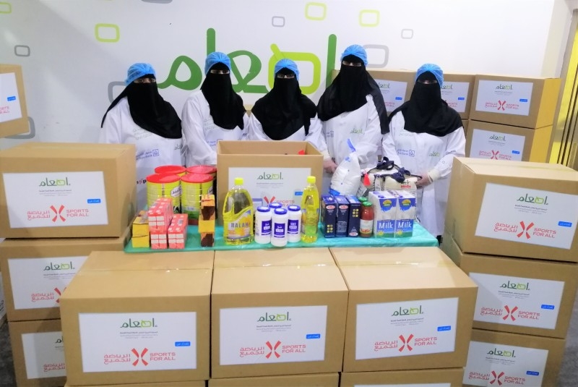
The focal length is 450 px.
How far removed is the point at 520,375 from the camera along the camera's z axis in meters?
2.03

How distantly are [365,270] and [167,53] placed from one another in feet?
7.74

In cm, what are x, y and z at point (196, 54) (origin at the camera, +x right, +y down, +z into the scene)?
(-67, -101, 327)

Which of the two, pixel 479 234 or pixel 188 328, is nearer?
pixel 188 328

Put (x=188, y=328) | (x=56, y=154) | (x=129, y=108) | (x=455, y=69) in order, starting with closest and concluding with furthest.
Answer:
(x=188, y=328)
(x=56, y=154)
(x=129, y=108)
(x=455, y=69)

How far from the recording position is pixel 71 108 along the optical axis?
10.6ft

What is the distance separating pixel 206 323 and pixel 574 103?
12.6 feet

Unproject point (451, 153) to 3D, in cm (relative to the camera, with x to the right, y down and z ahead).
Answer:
(105, -26, 288)

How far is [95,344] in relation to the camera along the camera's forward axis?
1438 millimetres

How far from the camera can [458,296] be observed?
62.2 inches

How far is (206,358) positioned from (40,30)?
2.71m

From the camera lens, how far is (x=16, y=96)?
7.06 feet

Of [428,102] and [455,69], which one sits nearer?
[428,102]

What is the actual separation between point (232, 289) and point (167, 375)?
37cm

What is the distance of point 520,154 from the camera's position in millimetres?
3059

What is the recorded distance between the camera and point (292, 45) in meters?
3.37

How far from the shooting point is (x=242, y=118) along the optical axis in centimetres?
285

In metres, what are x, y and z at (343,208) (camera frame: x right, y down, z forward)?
(0.22, 0.06, 1.82)

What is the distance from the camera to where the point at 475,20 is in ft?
11.7

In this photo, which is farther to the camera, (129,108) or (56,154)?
(129,108)

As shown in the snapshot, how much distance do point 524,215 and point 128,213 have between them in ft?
5.29

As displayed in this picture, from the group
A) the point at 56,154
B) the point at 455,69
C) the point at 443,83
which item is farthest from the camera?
the point at 455,69

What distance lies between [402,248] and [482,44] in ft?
8.30
